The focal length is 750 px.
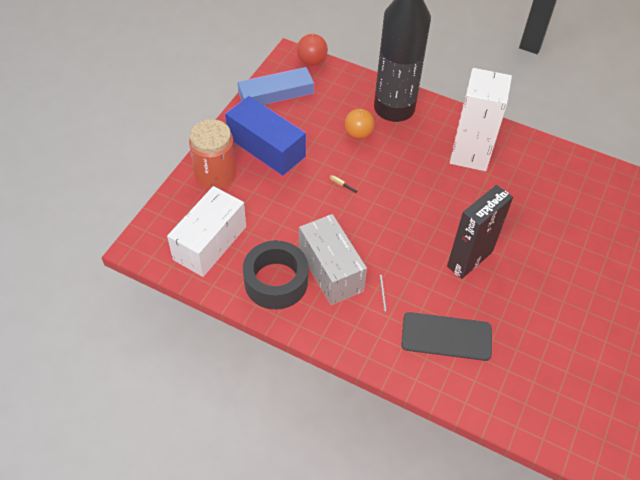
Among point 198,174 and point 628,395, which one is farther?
point 198,174

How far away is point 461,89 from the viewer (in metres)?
2.942

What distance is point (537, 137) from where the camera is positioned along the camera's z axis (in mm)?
1546

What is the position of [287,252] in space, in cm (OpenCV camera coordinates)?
(-5.7, 2.2, 131.2)

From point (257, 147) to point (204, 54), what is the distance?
1693 millimetres

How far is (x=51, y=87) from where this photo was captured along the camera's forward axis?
2897mm

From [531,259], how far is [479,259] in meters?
0.105

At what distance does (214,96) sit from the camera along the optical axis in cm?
288.9

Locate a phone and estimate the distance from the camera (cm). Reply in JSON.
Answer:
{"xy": [447, 336], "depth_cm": 126.6}

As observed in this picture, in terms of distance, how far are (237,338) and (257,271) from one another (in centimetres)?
99.7

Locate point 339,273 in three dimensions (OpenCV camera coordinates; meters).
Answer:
(0.032, 0.056, 1.253)

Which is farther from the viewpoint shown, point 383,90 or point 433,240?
point 383,90

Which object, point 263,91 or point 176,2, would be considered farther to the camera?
point 176,2

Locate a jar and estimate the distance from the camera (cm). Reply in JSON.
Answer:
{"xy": [212, 154], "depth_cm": 136.5}

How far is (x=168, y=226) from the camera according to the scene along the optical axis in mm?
1395

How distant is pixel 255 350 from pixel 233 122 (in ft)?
3.214

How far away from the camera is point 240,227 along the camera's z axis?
137.6 cm

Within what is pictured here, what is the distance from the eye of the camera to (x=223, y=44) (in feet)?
10.046

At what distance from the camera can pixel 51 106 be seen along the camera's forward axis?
2839mm
